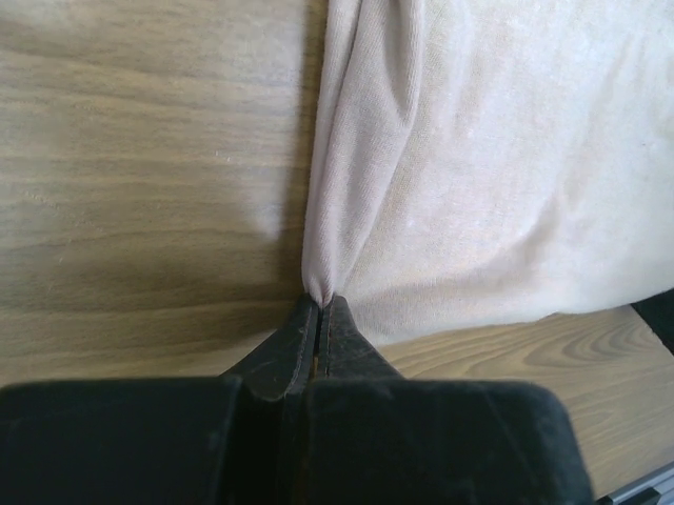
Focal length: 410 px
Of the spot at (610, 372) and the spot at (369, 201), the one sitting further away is the spot at (610, 372).
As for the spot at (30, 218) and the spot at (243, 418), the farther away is the spot at (30, 218).
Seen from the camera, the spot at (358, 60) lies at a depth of 0.123 m.
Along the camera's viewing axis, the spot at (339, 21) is 0.118 m out.
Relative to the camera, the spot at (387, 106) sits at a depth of 0.131 m.
